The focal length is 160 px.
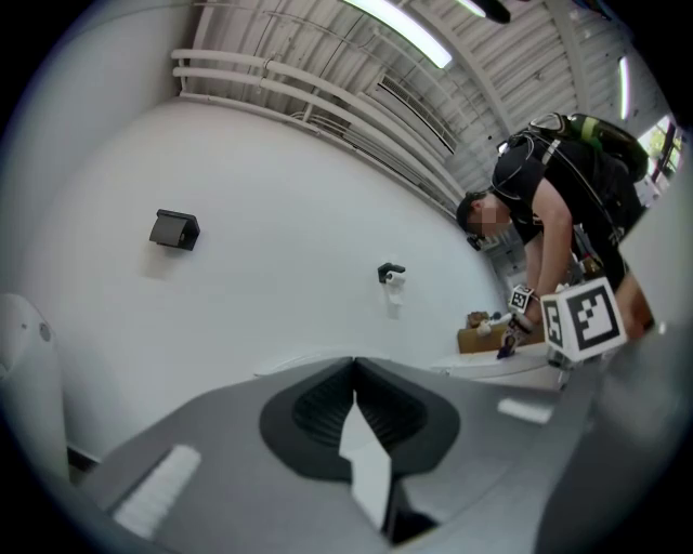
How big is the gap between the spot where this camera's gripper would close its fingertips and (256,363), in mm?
588

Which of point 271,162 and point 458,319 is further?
point 458,319

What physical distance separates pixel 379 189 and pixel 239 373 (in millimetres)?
1698

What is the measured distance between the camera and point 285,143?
1032 millimetres

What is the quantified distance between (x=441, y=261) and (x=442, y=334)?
0.822m

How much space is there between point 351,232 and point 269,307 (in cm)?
67.3

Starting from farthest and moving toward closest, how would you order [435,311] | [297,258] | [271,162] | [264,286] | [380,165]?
1. [380,165]
2. [435,311]
3. [271,162]
4. [297,258]
5. [264,286]

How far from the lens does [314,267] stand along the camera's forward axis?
0.790 m

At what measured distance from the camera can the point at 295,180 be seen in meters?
0.937

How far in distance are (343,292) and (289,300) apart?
277mm

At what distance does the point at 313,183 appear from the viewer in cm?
101.3

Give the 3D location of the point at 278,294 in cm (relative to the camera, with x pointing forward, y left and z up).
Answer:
(64.9, 29.1, -7.8)

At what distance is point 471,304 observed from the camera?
175.0 centimetres

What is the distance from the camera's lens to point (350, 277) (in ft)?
2.908

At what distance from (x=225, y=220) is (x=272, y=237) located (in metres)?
0.235

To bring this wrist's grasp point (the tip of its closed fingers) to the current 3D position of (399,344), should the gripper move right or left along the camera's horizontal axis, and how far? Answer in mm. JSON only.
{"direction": "right", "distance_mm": 287}

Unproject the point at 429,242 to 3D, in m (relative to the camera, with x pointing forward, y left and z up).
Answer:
(1.626, -0.861, 0.357)

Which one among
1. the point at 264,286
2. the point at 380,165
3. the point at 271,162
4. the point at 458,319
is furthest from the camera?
the point at 380,165

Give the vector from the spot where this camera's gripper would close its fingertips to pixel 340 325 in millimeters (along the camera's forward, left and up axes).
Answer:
(640, 46, -177)

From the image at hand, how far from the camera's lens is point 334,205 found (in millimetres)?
1035

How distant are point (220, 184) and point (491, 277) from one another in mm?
4537

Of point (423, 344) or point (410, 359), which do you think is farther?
point (423, 344)

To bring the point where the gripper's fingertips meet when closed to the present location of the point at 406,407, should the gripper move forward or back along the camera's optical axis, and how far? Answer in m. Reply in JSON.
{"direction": "back", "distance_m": 0.049}

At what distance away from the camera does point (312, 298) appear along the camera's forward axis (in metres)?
0.724

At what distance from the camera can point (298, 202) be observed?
884 mm

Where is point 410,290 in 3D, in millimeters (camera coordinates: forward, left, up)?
(1138, -450, -103)

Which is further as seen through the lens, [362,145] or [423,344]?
[362,145]
